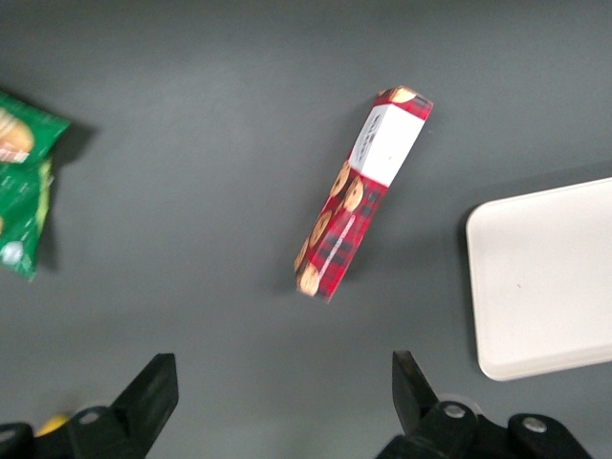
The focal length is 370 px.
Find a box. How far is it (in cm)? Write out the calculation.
Pixel: (362, 191)
Opposite edges: (304, 294), (411, 90)
Apparent span = sqrt((411 - 304)**2 + (294 - 90)**2) = 230 px
Real span ~ 23.4 cm
Depth = focal length * real span / apparent span = 370 * 23.4 / 230 = 37.6 cm
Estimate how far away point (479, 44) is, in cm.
42.8
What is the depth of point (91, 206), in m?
0.460
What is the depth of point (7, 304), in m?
0.489
